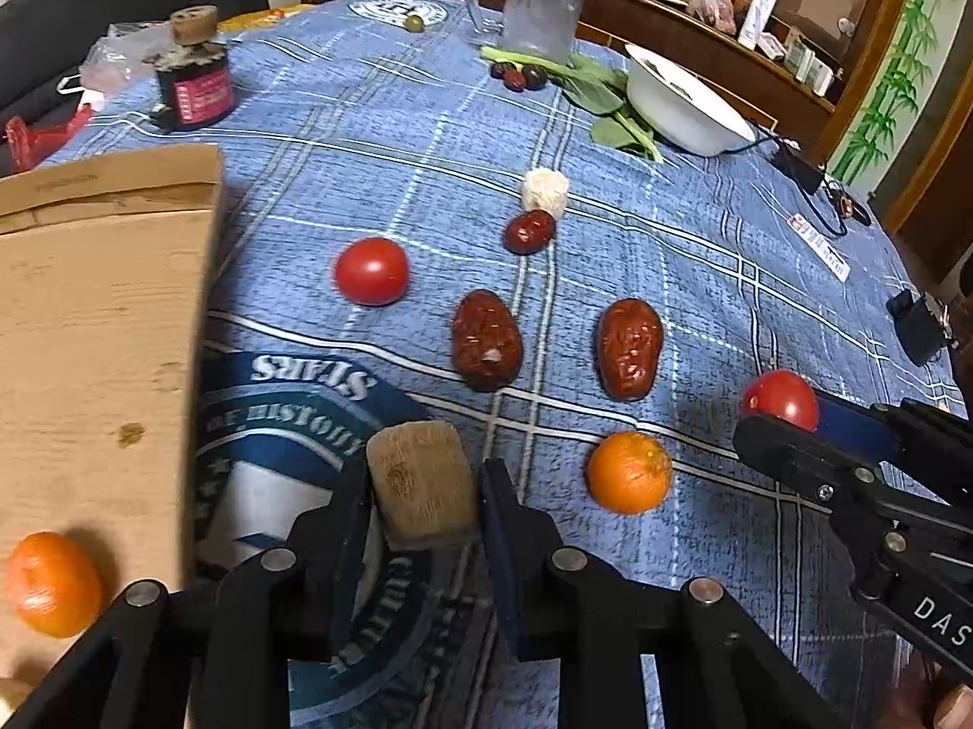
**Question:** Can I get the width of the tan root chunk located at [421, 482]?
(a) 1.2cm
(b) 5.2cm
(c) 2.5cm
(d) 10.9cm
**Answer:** (c) 2.5cm

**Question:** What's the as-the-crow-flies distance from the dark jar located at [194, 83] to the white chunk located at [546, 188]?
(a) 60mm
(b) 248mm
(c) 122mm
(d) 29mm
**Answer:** (b) 248mm

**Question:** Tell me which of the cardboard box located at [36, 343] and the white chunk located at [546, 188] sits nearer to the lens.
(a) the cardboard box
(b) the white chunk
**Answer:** (a) the cardboard box

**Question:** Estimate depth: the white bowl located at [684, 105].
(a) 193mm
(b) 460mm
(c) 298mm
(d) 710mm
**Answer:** (c) 298mm

